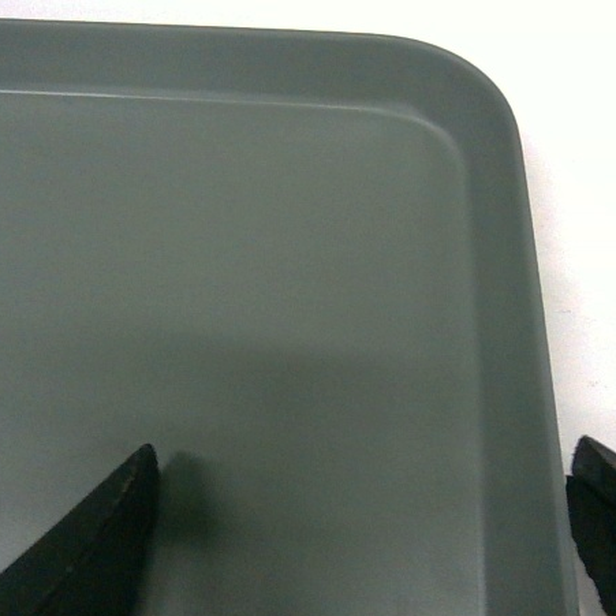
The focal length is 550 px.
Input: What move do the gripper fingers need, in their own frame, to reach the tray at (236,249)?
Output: Looks like 2.6 centimetres to the left, 2.5 centimetres up and 4.2 centimetres forward.
